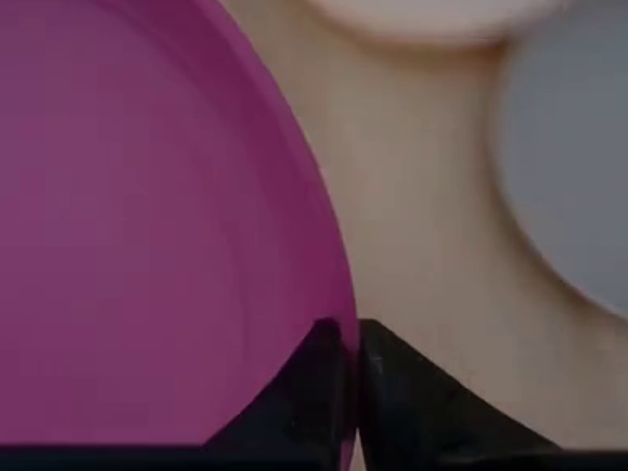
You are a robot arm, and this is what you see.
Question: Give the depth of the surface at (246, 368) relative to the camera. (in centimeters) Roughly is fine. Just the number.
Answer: 13

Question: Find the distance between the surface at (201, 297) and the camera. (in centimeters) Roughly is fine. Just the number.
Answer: 13

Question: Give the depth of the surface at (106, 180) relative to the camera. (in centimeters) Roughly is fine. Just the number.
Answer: 13

